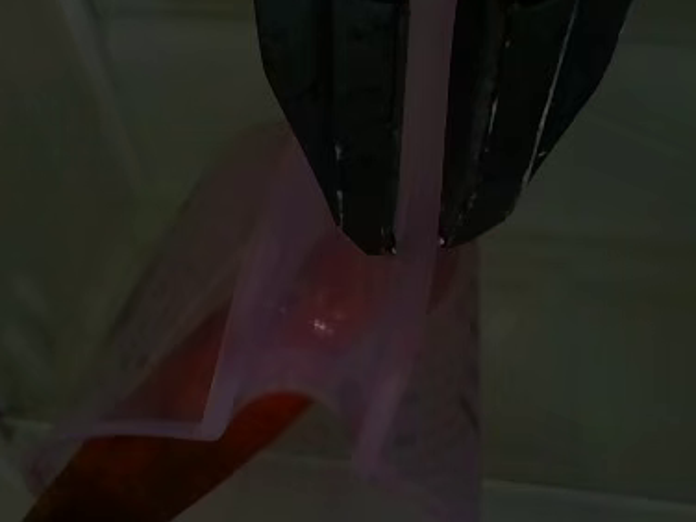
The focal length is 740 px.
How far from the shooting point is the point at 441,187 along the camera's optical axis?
105mm

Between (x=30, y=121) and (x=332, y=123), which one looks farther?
(x=30, y=121)

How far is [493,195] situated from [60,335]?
37.7cm

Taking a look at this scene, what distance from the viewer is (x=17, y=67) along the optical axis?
1.226 ft

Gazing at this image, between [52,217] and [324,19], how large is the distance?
0.377m

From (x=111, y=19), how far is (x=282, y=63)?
0.386 meters

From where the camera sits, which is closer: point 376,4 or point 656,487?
point 376,4

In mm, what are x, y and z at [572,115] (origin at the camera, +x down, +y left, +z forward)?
(-15, -24, 80)

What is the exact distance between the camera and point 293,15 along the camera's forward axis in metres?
0.071

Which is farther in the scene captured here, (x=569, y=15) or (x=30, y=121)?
(x=30, y=121)

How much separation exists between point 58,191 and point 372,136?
372mm

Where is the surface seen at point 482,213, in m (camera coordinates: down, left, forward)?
(-0.006, -0.017, 0.092)

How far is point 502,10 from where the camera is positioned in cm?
7.0

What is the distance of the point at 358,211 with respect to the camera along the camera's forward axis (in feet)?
0.295

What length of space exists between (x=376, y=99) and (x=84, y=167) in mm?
393

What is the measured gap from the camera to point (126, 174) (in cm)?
47.8

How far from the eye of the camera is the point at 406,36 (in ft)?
0.238

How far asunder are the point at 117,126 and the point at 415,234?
38.8 cm

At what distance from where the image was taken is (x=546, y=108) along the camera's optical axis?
78 millimetres

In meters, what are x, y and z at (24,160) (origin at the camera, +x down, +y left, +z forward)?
(-0.052, 0.167, 0.384)

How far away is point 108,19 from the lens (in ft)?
1.383
